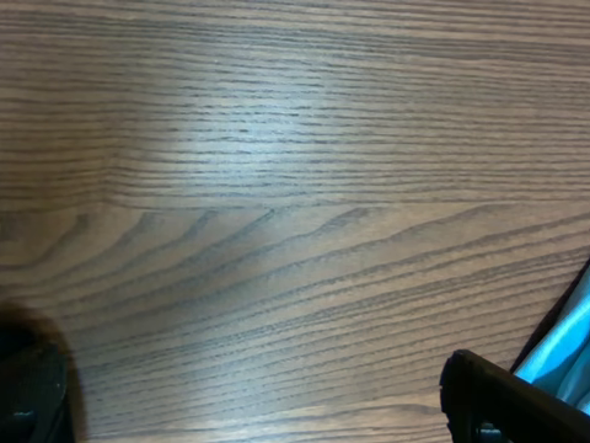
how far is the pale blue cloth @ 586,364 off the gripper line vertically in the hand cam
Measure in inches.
Roughly 5.1 in down.
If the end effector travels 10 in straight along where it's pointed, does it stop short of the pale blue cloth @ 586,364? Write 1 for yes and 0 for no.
0
